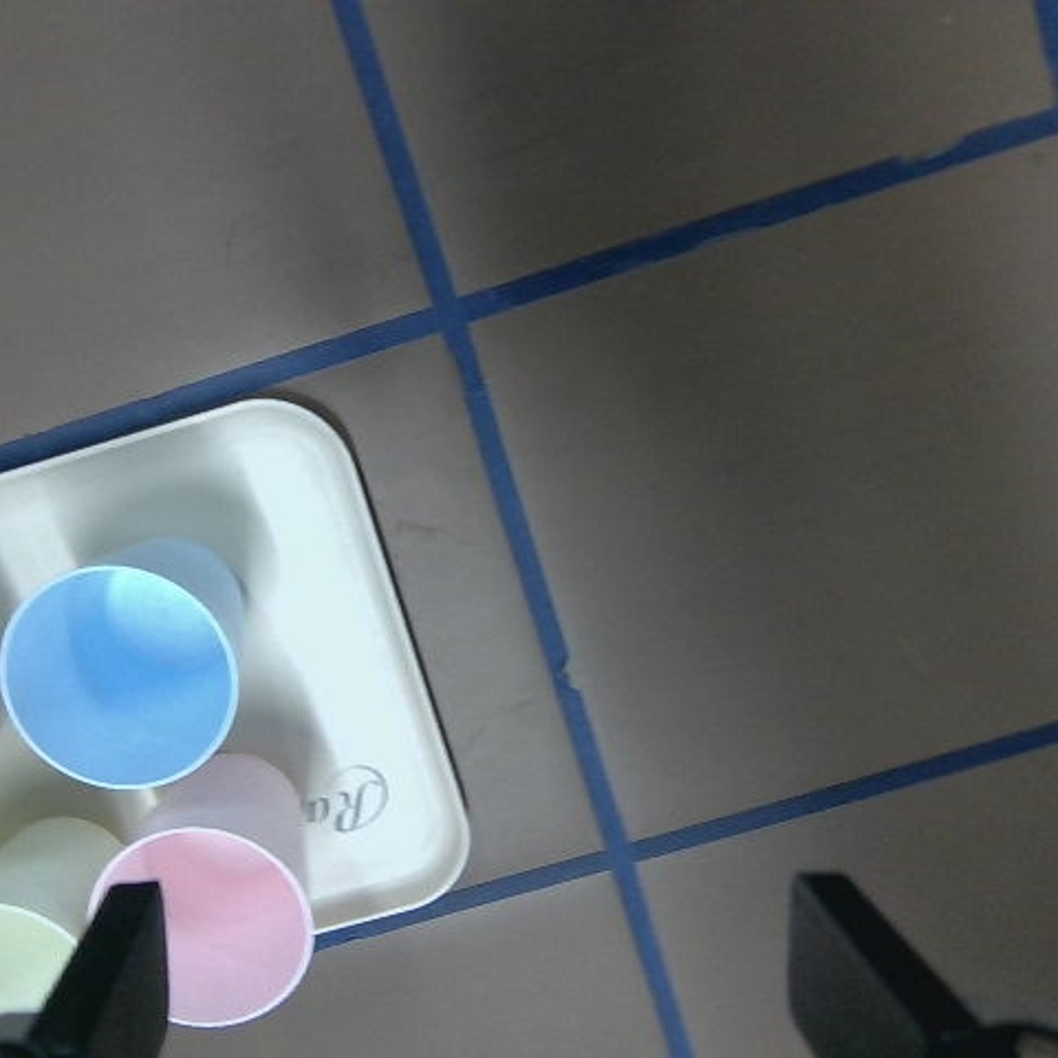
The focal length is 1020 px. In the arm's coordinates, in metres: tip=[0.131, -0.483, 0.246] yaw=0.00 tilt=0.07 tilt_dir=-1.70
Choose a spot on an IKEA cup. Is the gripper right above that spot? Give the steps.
IKEA cup: at (232, 832)
Spot straight below the gripper: (432, 561)
Error right in the picture ≈ -0.070 m
Error up in the picture ≈ -0.074 m
Picture right, in the arm's axes = (cos(yaw), sin(yaw)) = (cos(0.00), sin(0.00)) = (1.000, 0.000)
Picture up, in the arm's axes = (-sin(yaw), cos(yaw)) = (0.000, 1.000)
Move = error right × picture right + error up × picture up = -0.070 × (1.000, 0.000) + (-0.074) × (0.000, 1.000) = (-0.070, -0.074) m
New position = tip + move = (0.131, -0.483) + (-0.070, -0.074) = (0.061, -0.557) m
Distance to move = √((-0.070)² + (-0.074)²) = 0.102 m
Lined up (within 0.02 m)? 0.102 ≥ 0.02, so no
